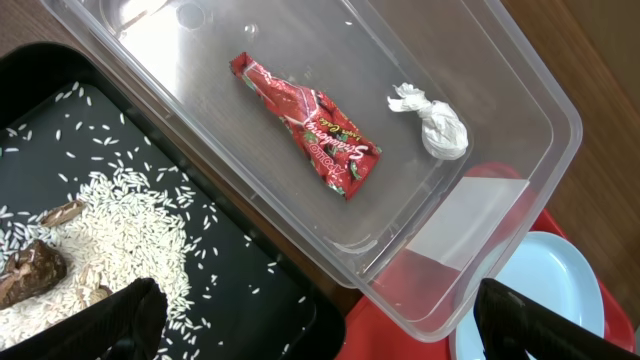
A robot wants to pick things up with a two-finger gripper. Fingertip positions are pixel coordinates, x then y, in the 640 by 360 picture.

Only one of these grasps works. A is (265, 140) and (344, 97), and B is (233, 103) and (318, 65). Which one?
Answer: A

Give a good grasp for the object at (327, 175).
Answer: [[279, 148], [330, 89]]

